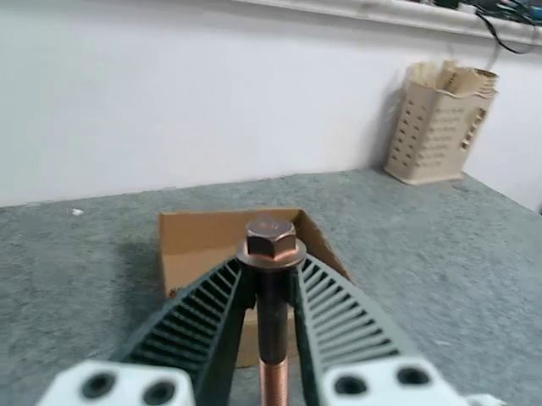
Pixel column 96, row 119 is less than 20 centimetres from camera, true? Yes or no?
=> no
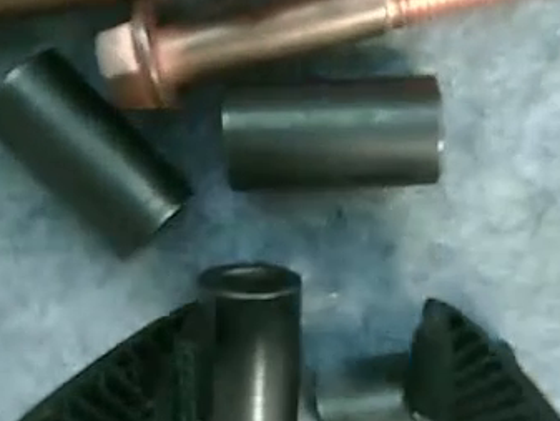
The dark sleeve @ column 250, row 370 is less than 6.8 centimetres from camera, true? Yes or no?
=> no
